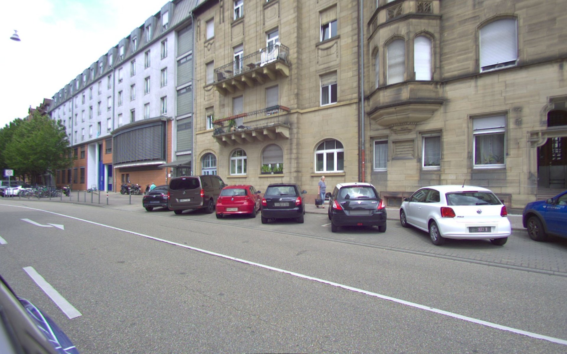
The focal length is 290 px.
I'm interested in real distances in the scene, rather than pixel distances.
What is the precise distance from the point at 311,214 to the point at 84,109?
46.1 metres

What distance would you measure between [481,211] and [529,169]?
5965 mm

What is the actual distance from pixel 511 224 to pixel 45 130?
172ft

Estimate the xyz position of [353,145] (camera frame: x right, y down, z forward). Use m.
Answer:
(3.87, -1.54, 15.27)

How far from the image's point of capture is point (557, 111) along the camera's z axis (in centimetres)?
1226

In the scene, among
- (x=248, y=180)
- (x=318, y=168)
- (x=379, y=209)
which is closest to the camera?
(x=379, y=209)

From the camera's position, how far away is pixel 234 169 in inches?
864

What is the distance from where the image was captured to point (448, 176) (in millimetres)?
12402

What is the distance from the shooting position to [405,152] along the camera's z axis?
45.0 ft

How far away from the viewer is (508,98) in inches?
438

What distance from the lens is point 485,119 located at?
11.8 meters

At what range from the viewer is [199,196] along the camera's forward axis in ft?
45.2

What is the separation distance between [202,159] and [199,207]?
11.5 metres

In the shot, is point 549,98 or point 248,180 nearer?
point 549,98

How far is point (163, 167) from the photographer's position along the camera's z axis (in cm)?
2553

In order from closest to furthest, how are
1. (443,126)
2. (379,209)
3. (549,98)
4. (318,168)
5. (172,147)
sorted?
(379,209)
(549,98)
(443,126)
(318,168)
(172,147)

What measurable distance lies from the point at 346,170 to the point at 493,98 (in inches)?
268

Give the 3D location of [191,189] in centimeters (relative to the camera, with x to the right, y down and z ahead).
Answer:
(-411, 61, 1385)

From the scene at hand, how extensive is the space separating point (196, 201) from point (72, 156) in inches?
1847

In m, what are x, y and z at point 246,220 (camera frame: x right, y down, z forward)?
(-1.38, 1.82, 12.44)

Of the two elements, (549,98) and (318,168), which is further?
(318,168)

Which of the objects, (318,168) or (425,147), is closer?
(425,147)

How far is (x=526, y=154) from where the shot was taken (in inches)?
422
